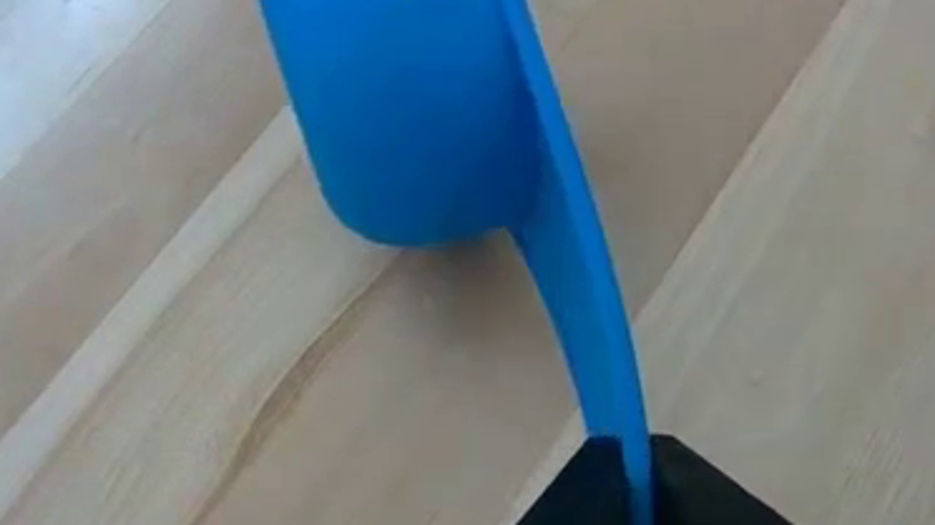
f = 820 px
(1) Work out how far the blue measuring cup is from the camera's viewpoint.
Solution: 5.0 in
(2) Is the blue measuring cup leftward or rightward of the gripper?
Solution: Left
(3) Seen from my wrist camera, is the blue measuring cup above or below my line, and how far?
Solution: Up: 1.7 in
